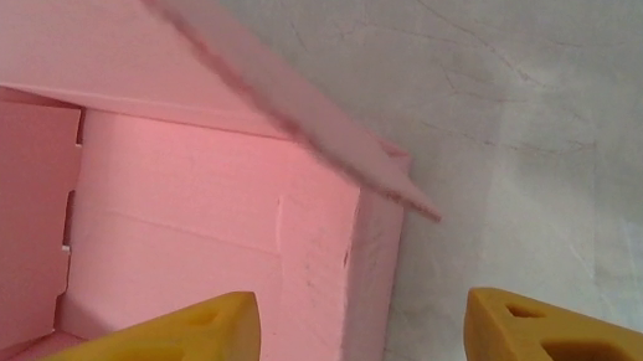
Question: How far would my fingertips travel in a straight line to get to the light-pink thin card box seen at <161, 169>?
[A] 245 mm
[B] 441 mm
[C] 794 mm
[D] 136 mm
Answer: [D] 136 mm

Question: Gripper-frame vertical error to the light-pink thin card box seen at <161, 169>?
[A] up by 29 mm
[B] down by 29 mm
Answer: [B] down by 29 mm

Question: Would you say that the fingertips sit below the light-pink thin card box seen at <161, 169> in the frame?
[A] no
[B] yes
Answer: [B] yes

